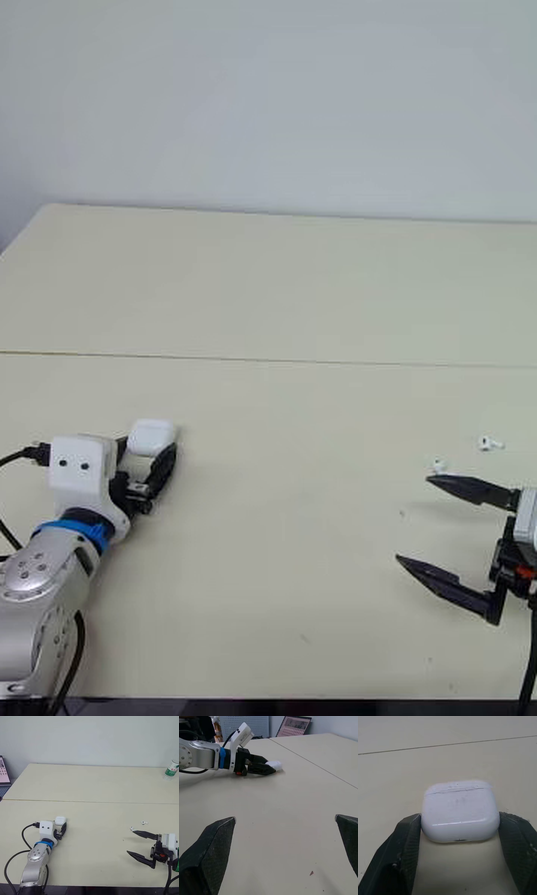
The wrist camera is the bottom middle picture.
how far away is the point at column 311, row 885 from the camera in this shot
approx. 0.166 metres
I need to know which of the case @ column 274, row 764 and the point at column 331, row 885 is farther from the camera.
the case @ column 274, row 764
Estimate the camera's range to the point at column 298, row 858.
approx. 0.195 metres
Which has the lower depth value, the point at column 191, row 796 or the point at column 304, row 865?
the point at column 304, row 865
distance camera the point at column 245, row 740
approx. 0.351 metres
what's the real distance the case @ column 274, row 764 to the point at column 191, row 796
approx. 0.221 metres
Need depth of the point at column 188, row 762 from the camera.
approx. 0.326 metres
